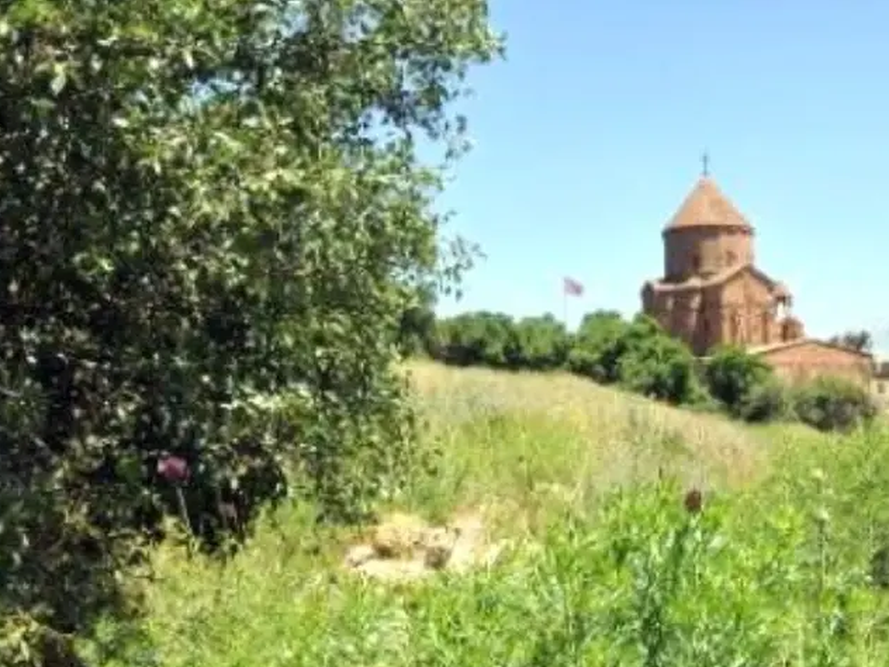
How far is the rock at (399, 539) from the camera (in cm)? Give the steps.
Edges: (370, 536), (428, 536)
Real span ~ 35.9 cm
Span in pixels = 428 - 370 = 58 px
Focal length ~ 1320 px
Depth = focal length * real span / span in pixels = 1320 * 35.9 / 58 = 817.0 cm
